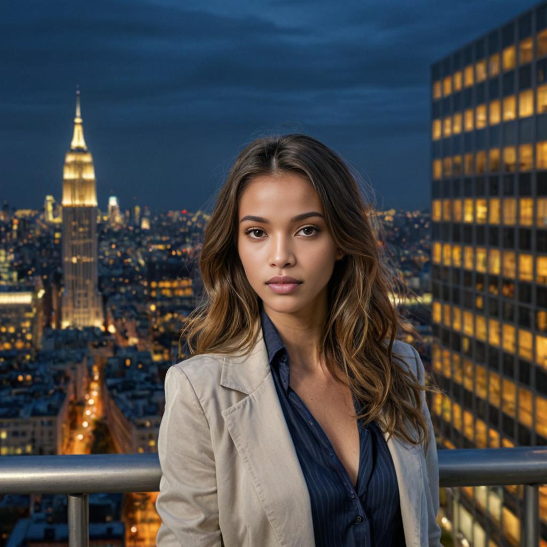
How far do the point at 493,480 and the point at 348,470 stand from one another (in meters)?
0.58

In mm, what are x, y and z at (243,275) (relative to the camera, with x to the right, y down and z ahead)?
(-101, 6, 2445)

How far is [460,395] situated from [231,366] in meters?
41.8

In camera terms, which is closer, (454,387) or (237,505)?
(237,505)

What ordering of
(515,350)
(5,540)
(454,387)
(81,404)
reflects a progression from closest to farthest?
1. (5,540)
2. (515,350)
3. (454,387)
4. (81,404)

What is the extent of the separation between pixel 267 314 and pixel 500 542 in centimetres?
3524

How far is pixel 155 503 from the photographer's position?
6.98 feet

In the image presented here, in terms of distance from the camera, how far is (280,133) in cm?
237

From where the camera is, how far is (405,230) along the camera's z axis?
641cm

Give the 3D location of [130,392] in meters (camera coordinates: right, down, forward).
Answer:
(-12.24, 10.22, 61.31)

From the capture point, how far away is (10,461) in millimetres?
2248

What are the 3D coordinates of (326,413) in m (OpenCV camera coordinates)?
(0.17, 0.44, 2.23)

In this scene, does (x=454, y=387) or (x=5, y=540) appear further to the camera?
(x=454, y=387)

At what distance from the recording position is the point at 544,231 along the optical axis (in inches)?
1357

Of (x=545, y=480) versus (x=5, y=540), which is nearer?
(x=545, y=480)

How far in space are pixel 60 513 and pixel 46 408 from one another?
61.0 metres

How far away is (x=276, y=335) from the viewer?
2297 mm

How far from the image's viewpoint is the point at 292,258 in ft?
7.14

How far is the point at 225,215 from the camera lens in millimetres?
2324

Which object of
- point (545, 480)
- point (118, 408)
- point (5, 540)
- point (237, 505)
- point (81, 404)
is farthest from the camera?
point (81, 404)

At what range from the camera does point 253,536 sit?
1986 millimetres

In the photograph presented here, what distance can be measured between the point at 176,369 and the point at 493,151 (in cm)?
3985

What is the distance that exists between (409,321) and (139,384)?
6361 centimetres
